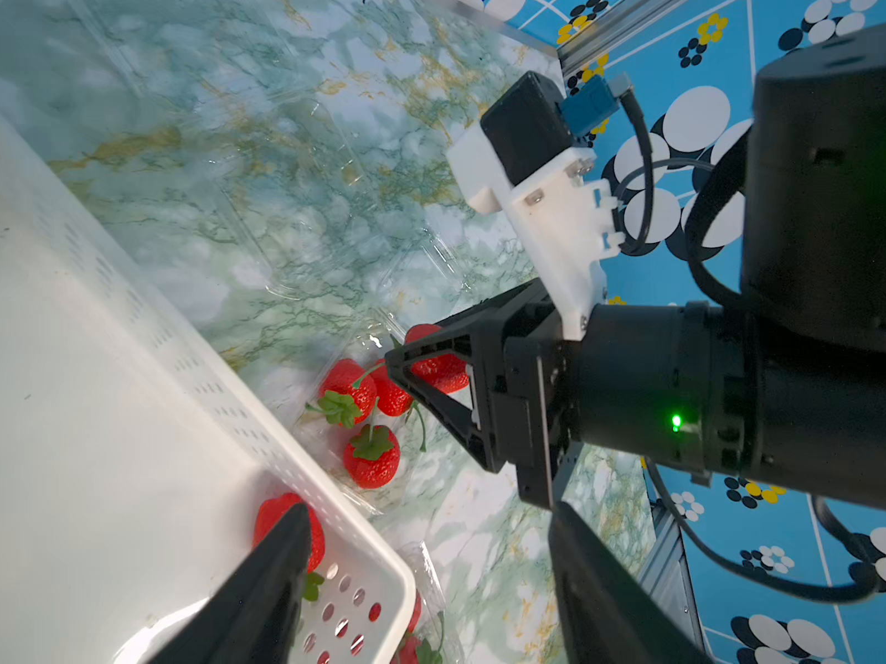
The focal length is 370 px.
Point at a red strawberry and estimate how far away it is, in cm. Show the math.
Location: (374, 452)
Endpoints: (354, 436), (392, 477)
Size in the image = √((392 - 354)² + (477 - 436)²) = 56 px
Real size ≈ 3.8 cm
Distance from the camera = focal length · real size / size in the image = 370 · 3.8 / 56 = 25.1 cm
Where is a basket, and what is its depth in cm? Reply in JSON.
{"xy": [82, 455], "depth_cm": 18.3}
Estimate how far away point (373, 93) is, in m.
0.327
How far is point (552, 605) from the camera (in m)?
0.401
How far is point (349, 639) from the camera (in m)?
0.183
